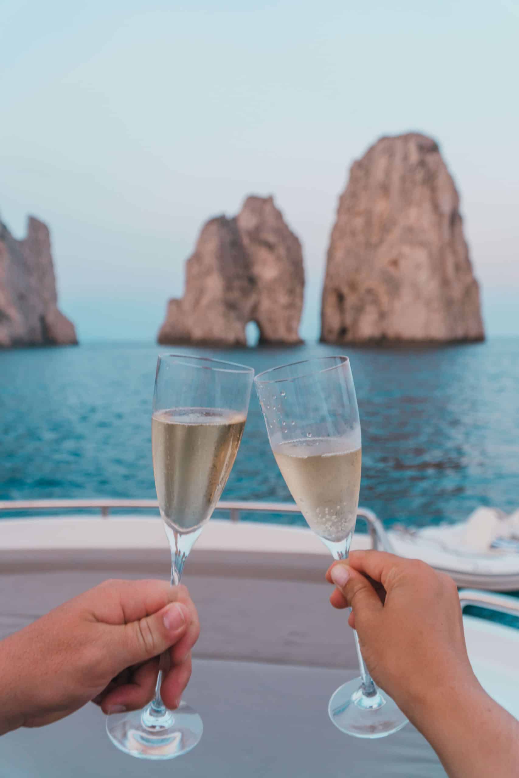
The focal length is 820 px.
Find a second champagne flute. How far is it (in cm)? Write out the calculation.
Location: (184, 510)
Edge pixels: (150, 759), (203, 357)
Apparent size = sqrt((203 - 150)**2 + (759 - 357)**2) = 405 px
Real size ~ 22.7 cm
Depth = focal length * real size / apparent size = 820 * 22.7 / 405 = 46.0 cm
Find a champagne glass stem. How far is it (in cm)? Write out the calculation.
Location: (177, 569)
Edge pixels: (156, 717), (182, 534)
Apparent size = sqrt((182 - 156)**2 + (717 - 534)**2) = 185 px
Real size ~ 10.5 cm
Depth = focal length * real size / apparent size = 820 * 10.5 / 185 = 46.5 cm
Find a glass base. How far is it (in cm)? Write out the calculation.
Location: (156, 732)
Edge pixels: (108, 734), (202, 731)
Apparent size = sqrt((202 - 108)**2 + (734 - 731)**2) = 94 px
Real size ~ 5.3 cm
Depth = focal length * real size / apparent size = 820 * 5.3 / 94 = 46.2 cm
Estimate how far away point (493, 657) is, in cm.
54.7
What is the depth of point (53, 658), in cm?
40.4
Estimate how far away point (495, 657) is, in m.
0.546
